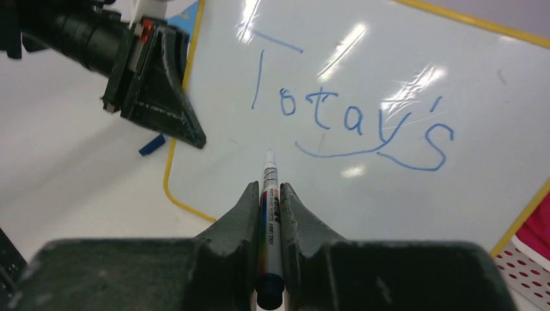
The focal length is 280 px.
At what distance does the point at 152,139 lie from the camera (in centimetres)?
43.8

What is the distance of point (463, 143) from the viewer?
24.6 cm

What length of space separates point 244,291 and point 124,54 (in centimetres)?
26.6

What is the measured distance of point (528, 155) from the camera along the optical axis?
234 mm

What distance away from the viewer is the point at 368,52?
0.823ft

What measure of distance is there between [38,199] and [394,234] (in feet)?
1.458

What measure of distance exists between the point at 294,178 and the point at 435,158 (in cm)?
13.9

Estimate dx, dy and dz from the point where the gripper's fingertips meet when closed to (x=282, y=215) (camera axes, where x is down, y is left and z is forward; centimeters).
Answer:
(0.7, -0.5, -3.7)

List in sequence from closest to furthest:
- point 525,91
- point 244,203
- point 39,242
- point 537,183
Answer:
point 244,203, point 525,91, point 537,183, point 39,242

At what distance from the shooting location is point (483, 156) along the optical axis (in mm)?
244

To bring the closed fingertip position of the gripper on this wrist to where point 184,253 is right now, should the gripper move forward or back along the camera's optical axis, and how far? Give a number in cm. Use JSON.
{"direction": "back", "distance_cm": 11.6}

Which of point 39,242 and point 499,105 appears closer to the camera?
point 499,105

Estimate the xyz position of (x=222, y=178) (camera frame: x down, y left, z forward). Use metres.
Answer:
(0.026, 0.061, 0.334)

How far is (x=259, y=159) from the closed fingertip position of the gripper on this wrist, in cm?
16.5

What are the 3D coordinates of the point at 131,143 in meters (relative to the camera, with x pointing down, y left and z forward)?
(-0.020, 0.219, 0.432)

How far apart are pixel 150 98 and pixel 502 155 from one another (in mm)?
334

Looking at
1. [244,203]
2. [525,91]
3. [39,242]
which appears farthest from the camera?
[39,242]

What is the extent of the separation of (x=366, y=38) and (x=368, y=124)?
0.077m

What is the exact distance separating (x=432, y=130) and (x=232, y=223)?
0.755 ft

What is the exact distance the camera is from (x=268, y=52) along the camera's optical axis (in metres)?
0.278

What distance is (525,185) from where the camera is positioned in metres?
0.243

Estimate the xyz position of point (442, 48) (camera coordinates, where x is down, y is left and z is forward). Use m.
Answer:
(-0.089, -0.140, 0.230)

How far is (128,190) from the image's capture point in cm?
38.7

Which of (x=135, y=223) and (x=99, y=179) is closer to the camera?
(x=135, y=223)

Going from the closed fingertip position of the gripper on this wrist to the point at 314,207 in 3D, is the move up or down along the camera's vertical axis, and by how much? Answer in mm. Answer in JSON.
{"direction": "down", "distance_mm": 40}

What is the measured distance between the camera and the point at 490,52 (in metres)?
0.218

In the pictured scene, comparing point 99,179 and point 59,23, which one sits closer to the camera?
point 59,23
